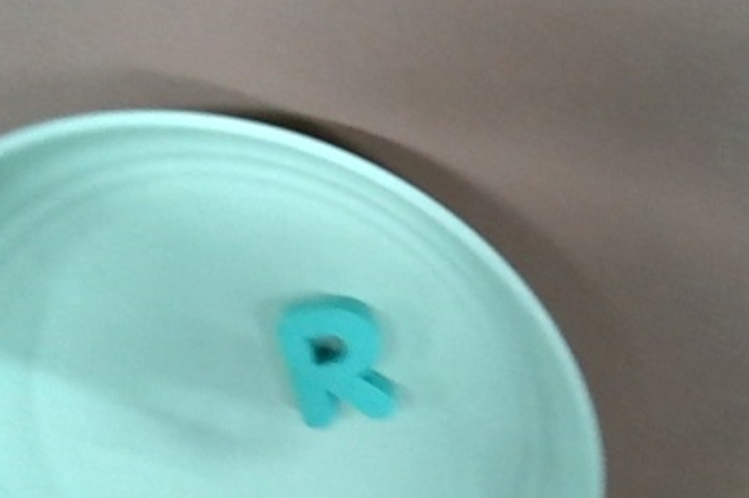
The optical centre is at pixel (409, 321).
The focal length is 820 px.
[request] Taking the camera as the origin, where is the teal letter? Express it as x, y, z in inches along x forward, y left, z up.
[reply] (8.2, 0.8, -0.1)
